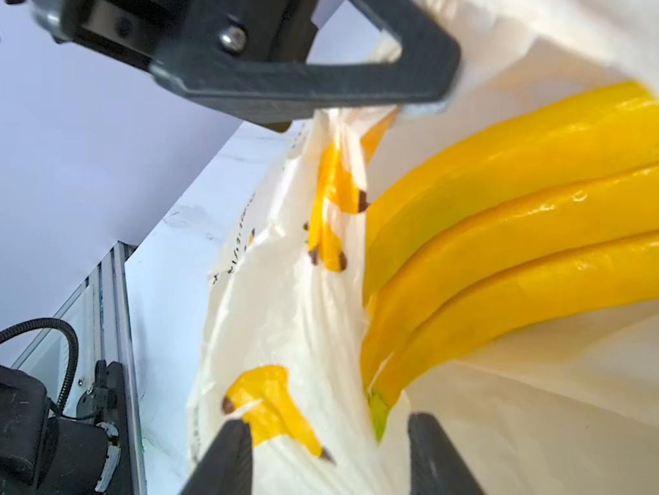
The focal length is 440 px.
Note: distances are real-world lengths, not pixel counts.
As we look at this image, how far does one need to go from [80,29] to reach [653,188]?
21.1cm

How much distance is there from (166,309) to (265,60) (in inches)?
16.70

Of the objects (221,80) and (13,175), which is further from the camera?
(13,175)

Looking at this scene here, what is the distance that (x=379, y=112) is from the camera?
0.12m

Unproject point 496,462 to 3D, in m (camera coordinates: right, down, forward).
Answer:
(0.086, 0.102, 0.243)

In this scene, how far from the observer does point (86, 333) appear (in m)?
0.60

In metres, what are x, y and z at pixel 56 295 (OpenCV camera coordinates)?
(-0.424, 0.066, 0.683)

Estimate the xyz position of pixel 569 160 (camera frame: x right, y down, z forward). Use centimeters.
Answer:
(9.6, -3.3, 17.2)

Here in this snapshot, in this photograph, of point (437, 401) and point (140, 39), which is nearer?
point (140, 39)

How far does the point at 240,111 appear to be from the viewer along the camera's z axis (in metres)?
0.14

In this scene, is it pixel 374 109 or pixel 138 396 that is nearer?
pixel 374 109

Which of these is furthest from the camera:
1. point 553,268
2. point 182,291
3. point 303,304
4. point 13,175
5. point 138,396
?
point 13,175

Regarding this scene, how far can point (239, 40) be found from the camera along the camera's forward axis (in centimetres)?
12.2

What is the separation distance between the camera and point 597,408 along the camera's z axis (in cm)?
22.9

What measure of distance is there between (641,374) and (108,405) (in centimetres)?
46.1

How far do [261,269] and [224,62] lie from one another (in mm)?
57

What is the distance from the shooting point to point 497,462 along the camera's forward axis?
9.55 inches

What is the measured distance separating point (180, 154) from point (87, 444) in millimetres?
370

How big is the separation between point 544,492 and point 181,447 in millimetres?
292

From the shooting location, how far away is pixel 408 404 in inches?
10.30

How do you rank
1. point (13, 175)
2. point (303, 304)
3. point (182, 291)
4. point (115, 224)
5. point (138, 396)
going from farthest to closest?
point (115, 224)
point (13, 175)
point (182, 291)
point (138, 396)
point (303, 304)

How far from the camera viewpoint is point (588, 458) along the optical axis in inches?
8.88

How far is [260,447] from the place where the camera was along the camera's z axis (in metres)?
0.12
